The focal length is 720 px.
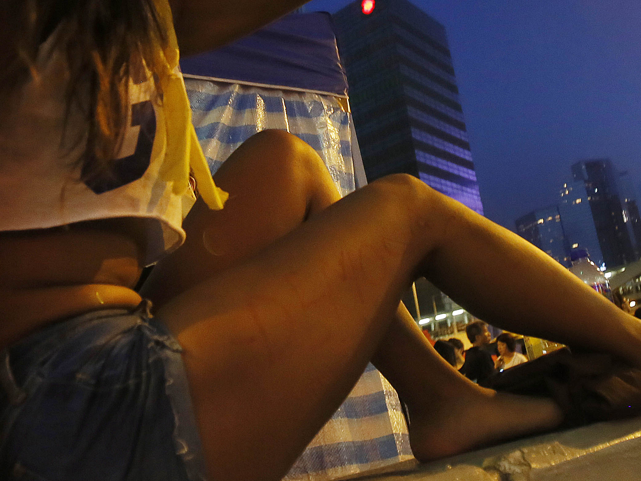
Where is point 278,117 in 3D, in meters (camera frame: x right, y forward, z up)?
(-0.20, 3.90, 0.69)

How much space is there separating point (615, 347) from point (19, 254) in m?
1.06

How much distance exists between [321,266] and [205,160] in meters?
0.35

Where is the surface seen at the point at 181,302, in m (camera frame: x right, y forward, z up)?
(-0.18, 1.09, -0.07)

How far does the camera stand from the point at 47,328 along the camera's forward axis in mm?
1105

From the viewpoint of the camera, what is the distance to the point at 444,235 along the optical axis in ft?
4.26

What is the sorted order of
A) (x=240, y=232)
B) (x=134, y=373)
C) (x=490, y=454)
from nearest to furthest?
1. (x=134, y=373)
2. (x=490, y=454)
3. (x=240, y=232)

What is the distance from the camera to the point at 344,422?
366 centimetres

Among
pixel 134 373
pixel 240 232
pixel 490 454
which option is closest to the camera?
pixel 134 373

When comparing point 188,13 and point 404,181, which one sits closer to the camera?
point 404,181

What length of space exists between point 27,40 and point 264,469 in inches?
25.3

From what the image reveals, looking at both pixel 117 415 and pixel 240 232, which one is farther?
pixel 240 232

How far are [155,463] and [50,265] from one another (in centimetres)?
35

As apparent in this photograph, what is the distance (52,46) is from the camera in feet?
3.34

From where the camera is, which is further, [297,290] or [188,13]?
[188,13]

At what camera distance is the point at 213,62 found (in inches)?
141

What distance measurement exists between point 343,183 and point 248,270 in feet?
9.99

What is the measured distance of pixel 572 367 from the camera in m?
1.40

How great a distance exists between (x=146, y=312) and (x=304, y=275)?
336 mm

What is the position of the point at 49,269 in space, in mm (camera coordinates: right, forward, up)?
(-387, 1167, -26)

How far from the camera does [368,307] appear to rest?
1164mm

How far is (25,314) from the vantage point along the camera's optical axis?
114 cm

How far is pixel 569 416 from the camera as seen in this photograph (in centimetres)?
138
